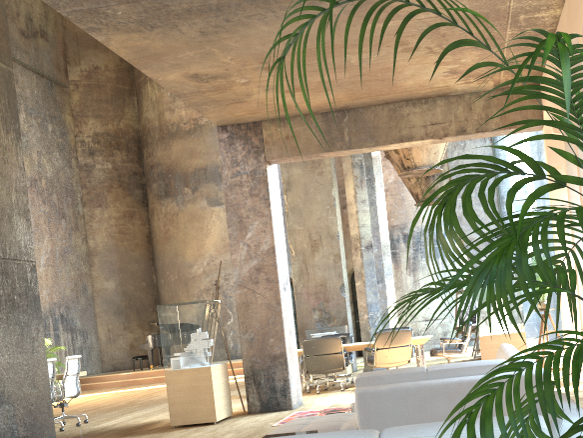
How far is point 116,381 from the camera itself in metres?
23.5

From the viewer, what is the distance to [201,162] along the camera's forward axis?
86.1ft

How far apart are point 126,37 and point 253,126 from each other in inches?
148

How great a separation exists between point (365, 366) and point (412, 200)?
8.37m

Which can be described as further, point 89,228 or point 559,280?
point 89,228

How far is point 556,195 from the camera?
11.2 metres

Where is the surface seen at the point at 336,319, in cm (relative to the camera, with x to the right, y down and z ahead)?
(96, 212, 1850)

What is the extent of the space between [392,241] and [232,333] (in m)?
5.37

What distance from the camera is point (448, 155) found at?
703 inches

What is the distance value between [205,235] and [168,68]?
16.8m

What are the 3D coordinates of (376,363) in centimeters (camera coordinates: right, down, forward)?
(132, 224, 1349)

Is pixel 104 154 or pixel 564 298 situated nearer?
pixel 564 298

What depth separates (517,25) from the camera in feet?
29.3

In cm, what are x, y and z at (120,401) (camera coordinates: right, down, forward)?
(-337, 359, 1738)

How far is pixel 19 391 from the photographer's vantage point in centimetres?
488

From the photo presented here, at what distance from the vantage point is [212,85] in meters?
10.2

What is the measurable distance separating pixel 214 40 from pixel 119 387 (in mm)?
16218

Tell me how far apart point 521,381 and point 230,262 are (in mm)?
20257

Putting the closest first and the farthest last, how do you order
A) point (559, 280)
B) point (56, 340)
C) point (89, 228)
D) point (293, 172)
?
point (559, 280)
point (293, 172)
point (56, 340)
point (89, 228)

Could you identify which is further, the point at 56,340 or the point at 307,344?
the point at 56,340

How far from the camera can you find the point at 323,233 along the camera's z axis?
18.7 m

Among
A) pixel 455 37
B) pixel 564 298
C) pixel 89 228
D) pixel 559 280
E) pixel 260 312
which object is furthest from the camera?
pixel 89 228

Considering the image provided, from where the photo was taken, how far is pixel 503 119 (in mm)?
11334
